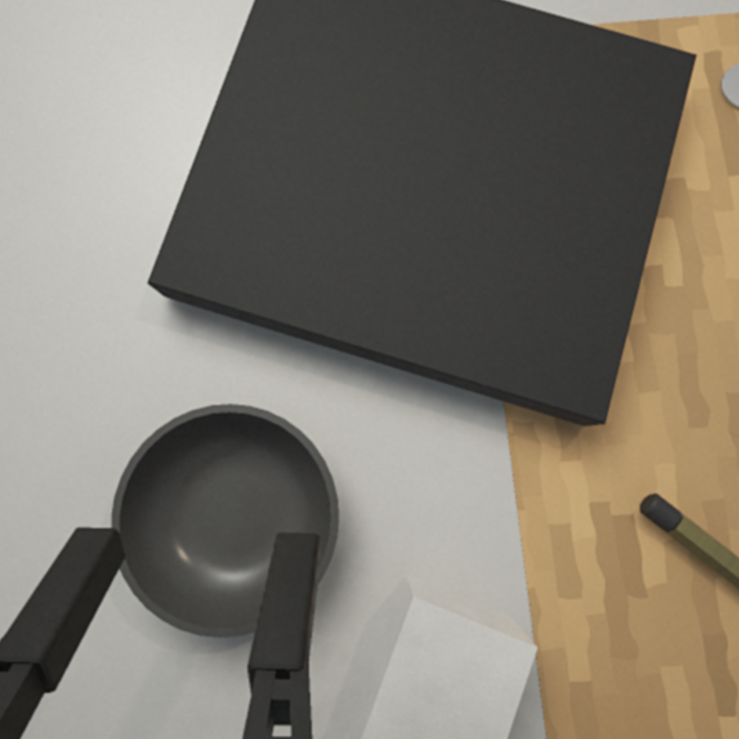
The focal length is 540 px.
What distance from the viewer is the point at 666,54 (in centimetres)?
22.0

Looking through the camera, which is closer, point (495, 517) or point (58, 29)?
point (495, 517)

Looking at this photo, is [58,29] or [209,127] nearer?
[209,127]

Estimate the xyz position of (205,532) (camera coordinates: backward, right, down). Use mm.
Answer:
(-206, -63, 62)

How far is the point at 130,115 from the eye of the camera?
23.5 centimetres

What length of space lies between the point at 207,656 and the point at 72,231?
0.591 feet

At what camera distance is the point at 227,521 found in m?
0.207

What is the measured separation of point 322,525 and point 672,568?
0.449 feet

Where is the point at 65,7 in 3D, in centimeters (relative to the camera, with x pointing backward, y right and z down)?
(-24.3, -13.6, -16.2)

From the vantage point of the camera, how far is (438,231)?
0.207m

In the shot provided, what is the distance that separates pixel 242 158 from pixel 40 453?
0.463ft

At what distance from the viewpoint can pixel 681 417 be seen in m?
0.218

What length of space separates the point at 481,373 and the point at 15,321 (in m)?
0.189

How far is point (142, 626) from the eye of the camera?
205 millimetres

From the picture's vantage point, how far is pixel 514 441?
216 mm

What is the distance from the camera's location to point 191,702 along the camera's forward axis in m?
0.201
